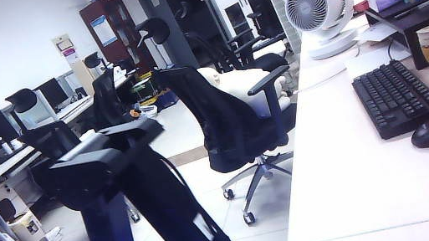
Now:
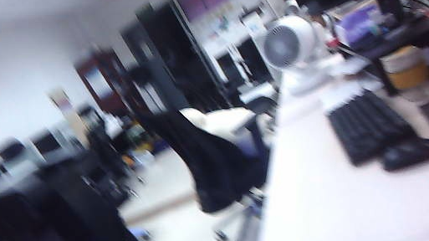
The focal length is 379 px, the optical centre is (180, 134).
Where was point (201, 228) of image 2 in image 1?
[209, 184]
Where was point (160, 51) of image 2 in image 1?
[168, 0]
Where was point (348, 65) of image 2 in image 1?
[374, 31]
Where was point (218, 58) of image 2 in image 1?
[227, 10]
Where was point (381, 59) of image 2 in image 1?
[417, 32]
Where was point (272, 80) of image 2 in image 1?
[284, 37]
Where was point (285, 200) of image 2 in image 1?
[311, 169]
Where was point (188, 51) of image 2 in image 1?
[197, 1]
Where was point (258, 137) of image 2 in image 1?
[273, 99]
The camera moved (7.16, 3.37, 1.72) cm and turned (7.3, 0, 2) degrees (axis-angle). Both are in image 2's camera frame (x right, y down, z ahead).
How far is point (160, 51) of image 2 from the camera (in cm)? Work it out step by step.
In image 1: (168, 0)
Lens distortion: small
Corrected for the turn = (168, 0) rotated by (-7.3, 0, -2) degrees = (165, 53)
Parallax in x = 165 - 160 = 5 px, too small to triangulate
Estimated depth ≈ 576.0 cm
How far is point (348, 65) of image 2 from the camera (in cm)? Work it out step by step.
In image 1: (374, 31)
Lens distortion: small
Corrected for the turn = (374, 31) rotated by (-7.3, 0, -2) degrees = (366, 75)
Parallax in x = 366 - 348 = 18 px
Pixels from centre = 366 - 180 = 186 px
Depth = (focal length * move right - pixels from centre * move ahead) / parallax = (379 * 7.16 - 186 * 1.72) / 18 = (2713.64 - 319.92) / 18 = 2393.72 / 18 = 133.0 cm
